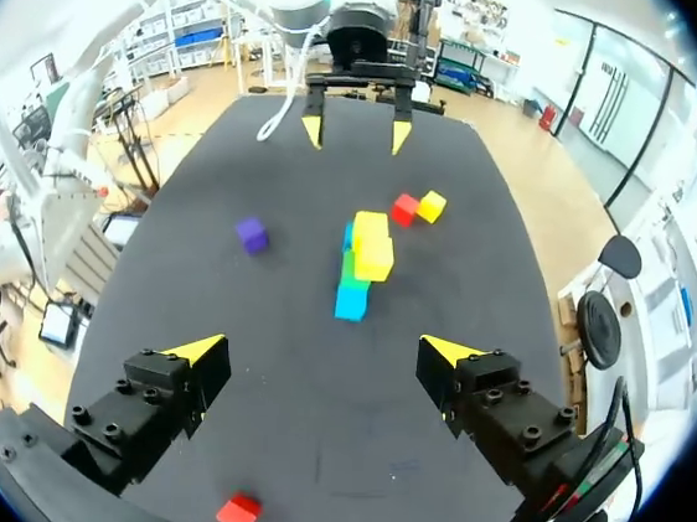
Which is closer: point (356, 465), point (156, 93)? Answer: point (356, 465)
Please compare point (195, 215) and point (217, 172) and say which is nearer to the camera. Answer: point (195, 215)
So how far is point (546, 310) from point (313, 196)? Answer: ~413 mm
Would you say point (488, 103) or point (546, 310) is farther from the camera? Answer: point (488, 103)
what depth is point (313, 196) at Answer: ~389 mm
